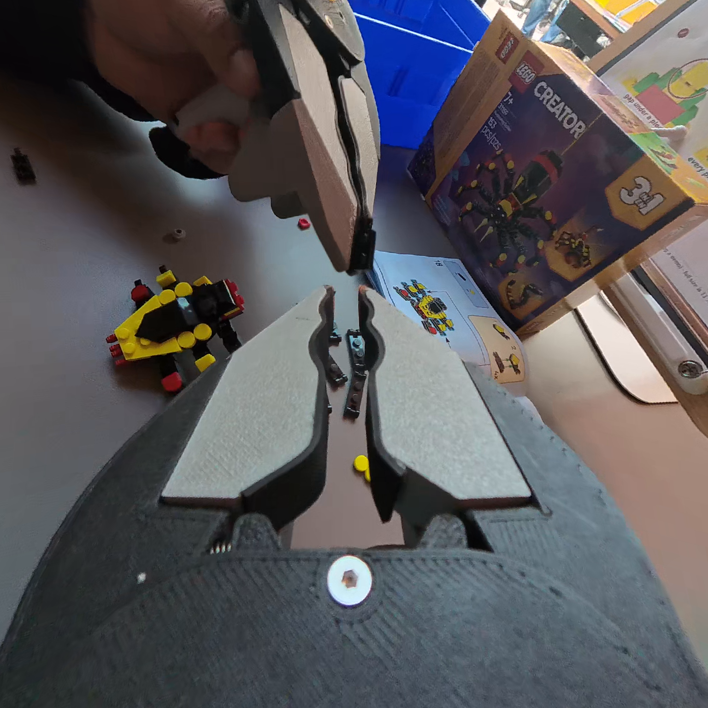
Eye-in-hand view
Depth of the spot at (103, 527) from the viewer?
6.1 cm
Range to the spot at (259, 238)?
25.1 cm
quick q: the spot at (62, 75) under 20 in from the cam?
yes
